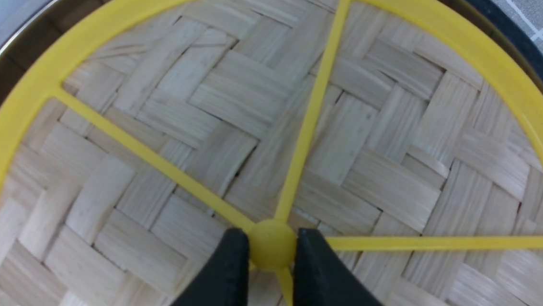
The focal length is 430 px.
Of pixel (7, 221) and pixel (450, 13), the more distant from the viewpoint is pixel (450, 13).
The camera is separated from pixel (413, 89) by 6 inches.
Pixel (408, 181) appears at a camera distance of 5 inches.
